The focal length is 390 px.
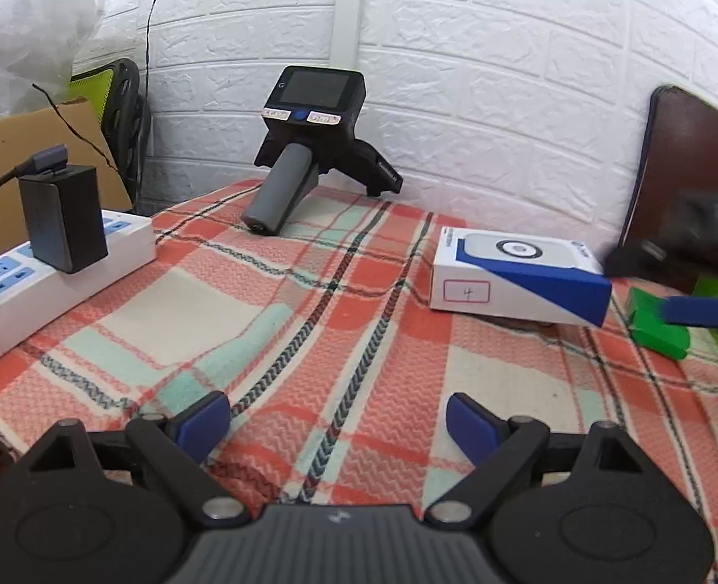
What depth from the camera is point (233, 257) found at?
270mm

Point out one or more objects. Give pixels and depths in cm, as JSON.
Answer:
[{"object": "plaid tablecloth", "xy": [264, 336], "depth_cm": 20.0}, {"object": "white power strip", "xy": [36, 289], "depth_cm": 15.9}, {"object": "grey handle", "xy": [305, 144], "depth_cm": 33.7}, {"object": "small green box", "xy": [658, 331], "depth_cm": 23.5}, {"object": "black charger", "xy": [62, 217], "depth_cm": 15.1}]

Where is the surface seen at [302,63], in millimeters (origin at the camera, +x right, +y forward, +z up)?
(-66, 420, 285)

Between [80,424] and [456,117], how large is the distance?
1.470 ft

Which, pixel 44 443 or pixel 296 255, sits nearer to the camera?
pixel 44 443

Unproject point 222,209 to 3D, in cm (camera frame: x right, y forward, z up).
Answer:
(-12.9, 34.7, 7.9)

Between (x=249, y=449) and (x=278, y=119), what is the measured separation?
290 millimetres

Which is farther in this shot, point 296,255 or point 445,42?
point 445,42

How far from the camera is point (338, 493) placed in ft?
0.406

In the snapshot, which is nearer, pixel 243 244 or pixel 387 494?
pixel 387 494

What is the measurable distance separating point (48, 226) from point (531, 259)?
284 millimetres

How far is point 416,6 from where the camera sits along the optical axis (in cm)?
35.7

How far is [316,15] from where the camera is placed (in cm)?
38.5

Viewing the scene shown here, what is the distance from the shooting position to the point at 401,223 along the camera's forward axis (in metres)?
0.372

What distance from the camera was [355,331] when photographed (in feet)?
0.691

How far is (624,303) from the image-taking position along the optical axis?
304 mm

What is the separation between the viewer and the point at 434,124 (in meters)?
0.419

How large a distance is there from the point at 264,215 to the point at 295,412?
0.190 metres
